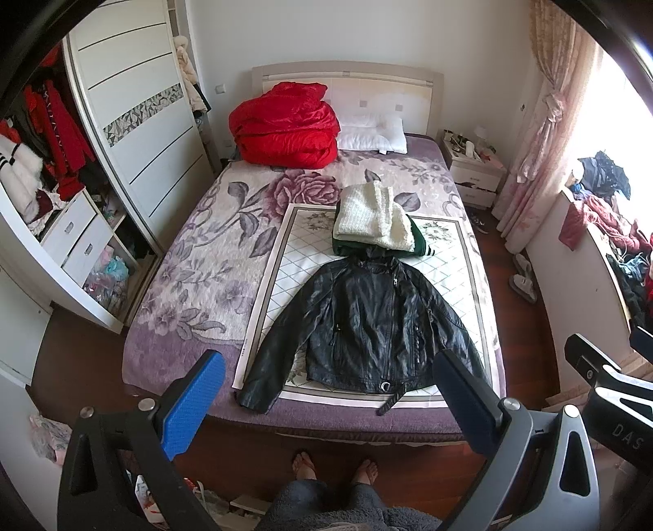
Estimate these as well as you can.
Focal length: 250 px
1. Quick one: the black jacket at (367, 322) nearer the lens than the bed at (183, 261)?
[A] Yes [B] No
[A]
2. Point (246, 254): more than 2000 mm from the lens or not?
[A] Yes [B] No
[B]
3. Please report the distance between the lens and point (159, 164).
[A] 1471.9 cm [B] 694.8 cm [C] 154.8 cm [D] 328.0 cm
[C]
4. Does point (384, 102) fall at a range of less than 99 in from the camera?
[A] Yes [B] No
[A]
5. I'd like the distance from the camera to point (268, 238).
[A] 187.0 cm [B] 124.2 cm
[B]
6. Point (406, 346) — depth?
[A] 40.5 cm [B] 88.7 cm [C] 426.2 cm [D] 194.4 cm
[B]
